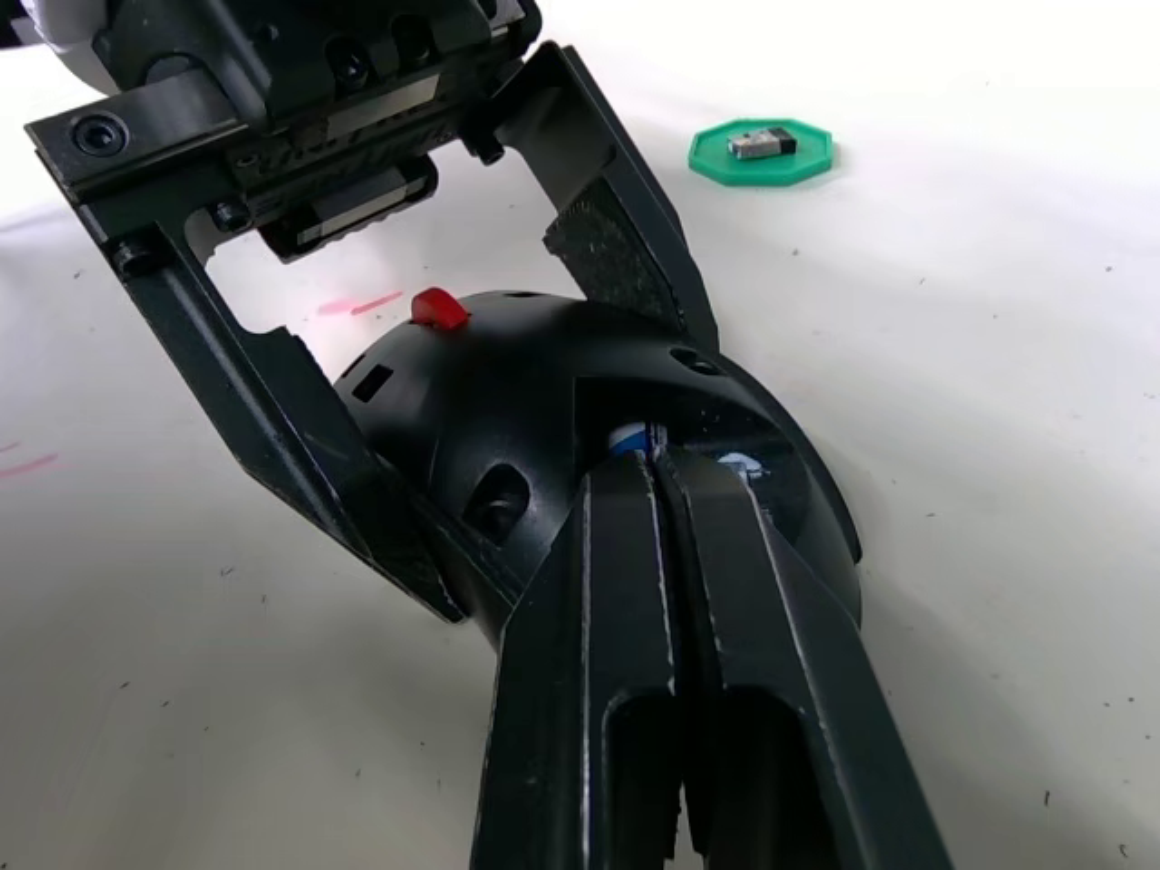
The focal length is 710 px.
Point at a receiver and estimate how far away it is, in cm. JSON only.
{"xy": [765, 144], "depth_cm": 22.9}
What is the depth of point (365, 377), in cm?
12.9
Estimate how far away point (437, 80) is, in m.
0.118
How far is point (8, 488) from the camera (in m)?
0.149
